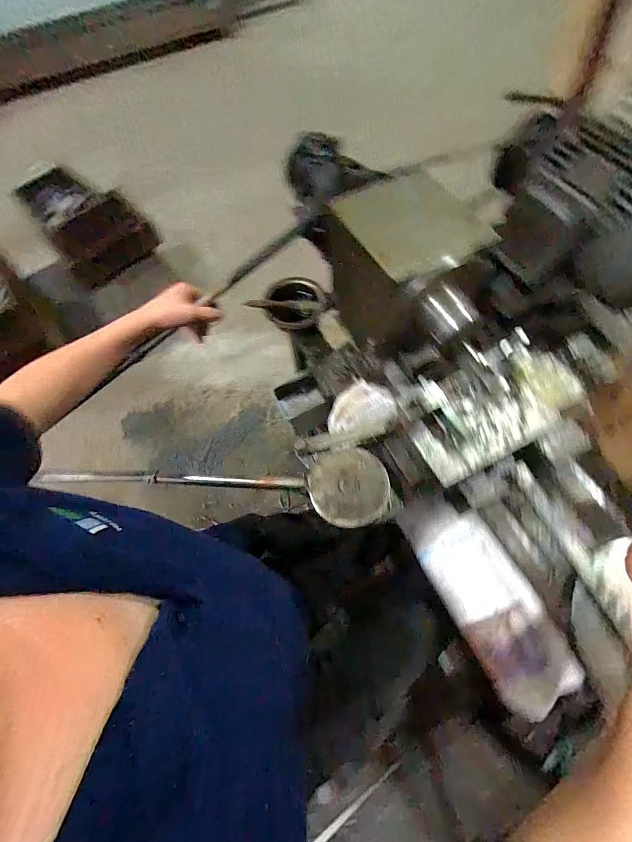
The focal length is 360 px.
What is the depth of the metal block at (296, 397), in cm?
75.6
